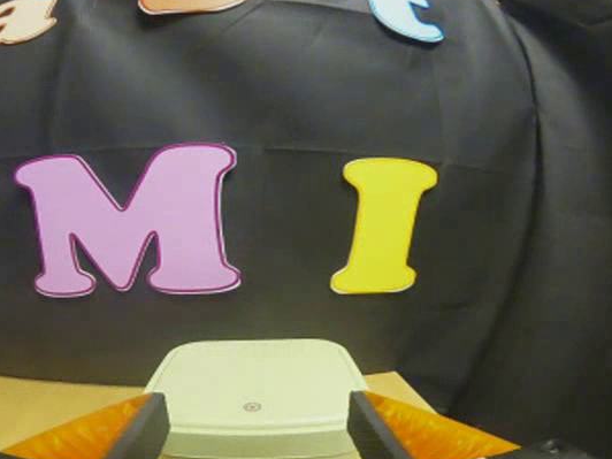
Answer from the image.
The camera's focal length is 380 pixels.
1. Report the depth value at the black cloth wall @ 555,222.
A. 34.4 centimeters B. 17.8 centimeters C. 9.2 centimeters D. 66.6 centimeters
D
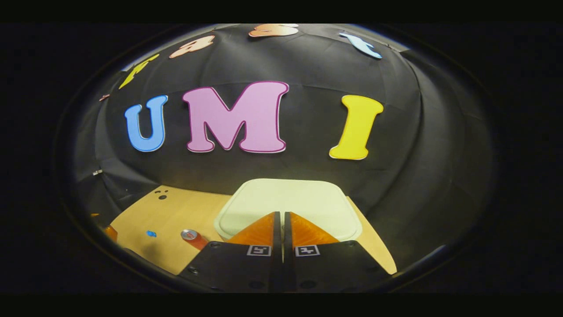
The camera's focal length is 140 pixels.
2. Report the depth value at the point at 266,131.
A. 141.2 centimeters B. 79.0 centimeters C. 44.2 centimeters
C
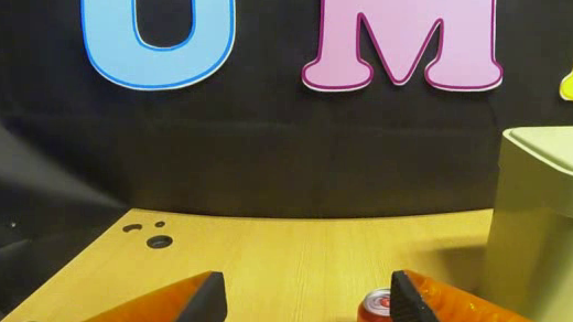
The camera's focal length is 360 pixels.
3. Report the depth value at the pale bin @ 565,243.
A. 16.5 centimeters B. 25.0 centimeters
B
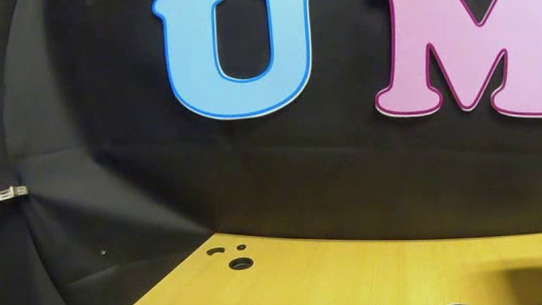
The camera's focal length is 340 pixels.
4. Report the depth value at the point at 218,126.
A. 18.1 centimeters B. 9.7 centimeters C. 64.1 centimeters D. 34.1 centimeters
C
